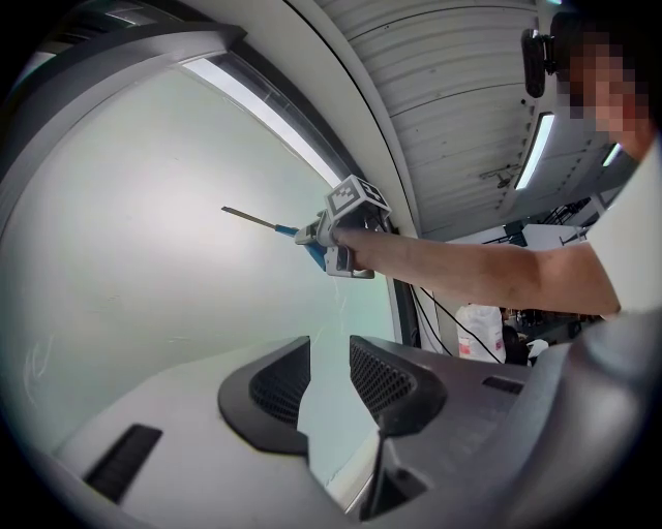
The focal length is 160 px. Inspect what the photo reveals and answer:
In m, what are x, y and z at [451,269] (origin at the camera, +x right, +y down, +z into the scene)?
(0.152, 0.009, 0.164)

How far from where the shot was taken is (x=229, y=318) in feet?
0.784

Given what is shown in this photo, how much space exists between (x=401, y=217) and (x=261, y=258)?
217.3 cm

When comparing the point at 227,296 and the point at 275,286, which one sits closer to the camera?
the point at 227,296

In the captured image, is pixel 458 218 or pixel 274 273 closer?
pixel 274 273

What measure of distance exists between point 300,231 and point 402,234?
7.438ft

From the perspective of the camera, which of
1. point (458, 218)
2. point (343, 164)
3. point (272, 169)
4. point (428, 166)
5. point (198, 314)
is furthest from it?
point (458, 218)

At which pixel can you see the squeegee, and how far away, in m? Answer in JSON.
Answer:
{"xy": [254, 218], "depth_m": 0.341}

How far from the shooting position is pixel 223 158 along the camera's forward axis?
0.959 feet

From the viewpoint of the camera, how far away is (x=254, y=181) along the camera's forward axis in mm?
364

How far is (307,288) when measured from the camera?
1.420ft

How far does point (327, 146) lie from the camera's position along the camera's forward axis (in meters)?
1.002

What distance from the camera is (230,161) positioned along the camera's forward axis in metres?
0.307

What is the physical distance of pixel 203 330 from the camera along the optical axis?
0.197 meters

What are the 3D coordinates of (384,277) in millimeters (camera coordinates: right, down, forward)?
(447, 124, 1200)

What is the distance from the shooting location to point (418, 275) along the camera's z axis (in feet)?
0.638

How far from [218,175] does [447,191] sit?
8.863ft

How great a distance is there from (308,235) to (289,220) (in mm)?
175
